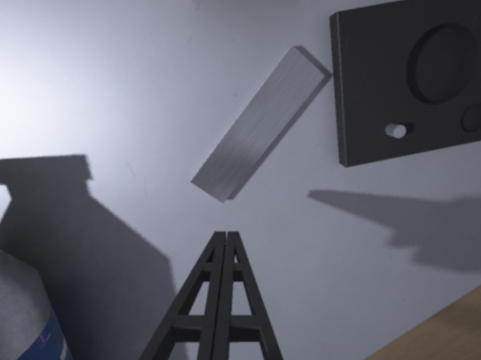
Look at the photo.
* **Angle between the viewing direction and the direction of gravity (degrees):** 19
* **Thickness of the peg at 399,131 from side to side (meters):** 0.006
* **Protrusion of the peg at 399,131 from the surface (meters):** 0.007
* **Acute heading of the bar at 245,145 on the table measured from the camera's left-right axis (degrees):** 53
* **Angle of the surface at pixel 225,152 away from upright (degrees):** 90
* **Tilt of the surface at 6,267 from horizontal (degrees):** 73
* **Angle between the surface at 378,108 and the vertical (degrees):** 90
